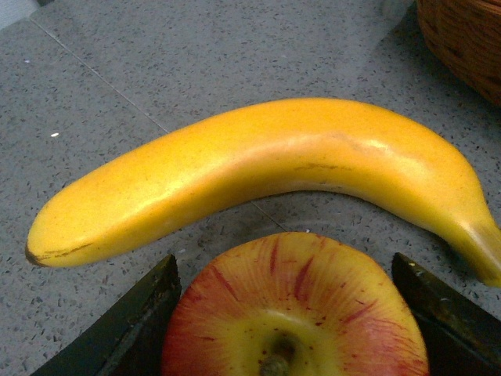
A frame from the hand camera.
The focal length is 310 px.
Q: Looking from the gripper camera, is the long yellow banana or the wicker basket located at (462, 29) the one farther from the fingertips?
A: the wicker basket
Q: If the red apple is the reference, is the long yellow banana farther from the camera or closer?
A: farther
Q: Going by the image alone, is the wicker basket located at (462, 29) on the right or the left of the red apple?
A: right
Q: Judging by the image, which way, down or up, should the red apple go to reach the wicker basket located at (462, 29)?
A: up
